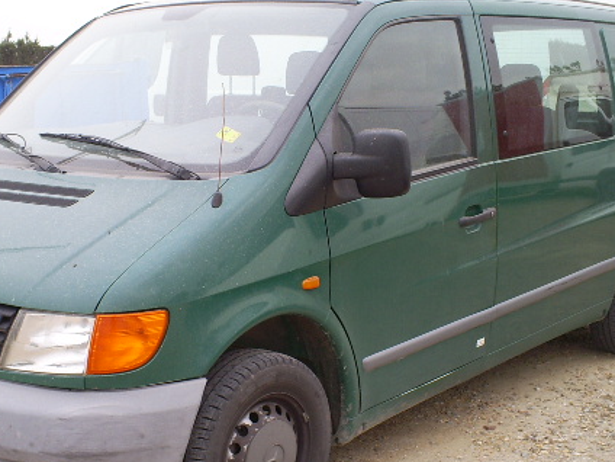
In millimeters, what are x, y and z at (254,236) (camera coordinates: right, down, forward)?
(-173, 17, 3197)

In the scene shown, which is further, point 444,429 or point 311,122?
point 444,429

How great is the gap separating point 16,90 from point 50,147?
2.58 ft

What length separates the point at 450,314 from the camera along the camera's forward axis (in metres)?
4.06

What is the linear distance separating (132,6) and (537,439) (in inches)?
108

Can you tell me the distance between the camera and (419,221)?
12.5 ft

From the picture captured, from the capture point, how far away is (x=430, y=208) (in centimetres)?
386

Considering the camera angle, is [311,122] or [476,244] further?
[476,244]

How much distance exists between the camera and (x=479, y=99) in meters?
4.19

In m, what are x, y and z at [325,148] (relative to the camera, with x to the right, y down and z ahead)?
(0.06, -0.29, 3.45)

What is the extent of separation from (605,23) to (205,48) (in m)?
2.51

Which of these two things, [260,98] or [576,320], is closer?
[260,98]

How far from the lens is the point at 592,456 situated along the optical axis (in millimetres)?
4340

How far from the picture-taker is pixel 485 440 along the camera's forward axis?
14.7 ft

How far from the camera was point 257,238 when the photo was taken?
320 centimetres

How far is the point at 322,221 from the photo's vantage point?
3.41 meters

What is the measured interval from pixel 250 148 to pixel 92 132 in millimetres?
762

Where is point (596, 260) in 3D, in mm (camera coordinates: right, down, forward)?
(1503, 155, 5120)

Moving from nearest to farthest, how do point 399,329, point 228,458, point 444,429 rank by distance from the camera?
point 228,458 → point 399,329 → point 444,429

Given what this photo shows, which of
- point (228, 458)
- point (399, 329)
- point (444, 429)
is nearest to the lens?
point (228, 458)

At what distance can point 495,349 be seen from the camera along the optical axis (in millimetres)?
4433

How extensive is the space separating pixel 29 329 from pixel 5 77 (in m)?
6.62

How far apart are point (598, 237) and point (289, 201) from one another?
2.36 metres
